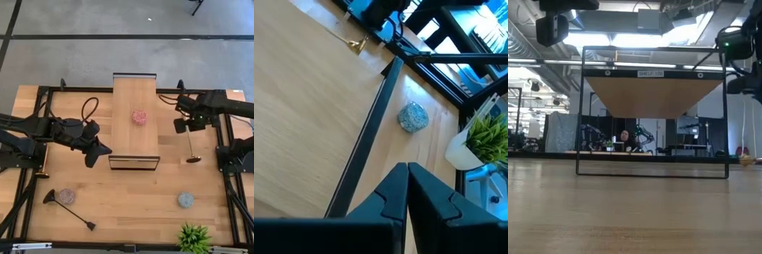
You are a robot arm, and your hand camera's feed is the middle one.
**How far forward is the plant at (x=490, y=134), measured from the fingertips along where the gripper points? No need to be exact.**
34 centimetres forward.

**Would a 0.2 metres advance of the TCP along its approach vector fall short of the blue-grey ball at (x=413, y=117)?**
yep

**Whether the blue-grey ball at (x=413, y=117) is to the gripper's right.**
yep

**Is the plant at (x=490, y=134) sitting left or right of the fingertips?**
Right!

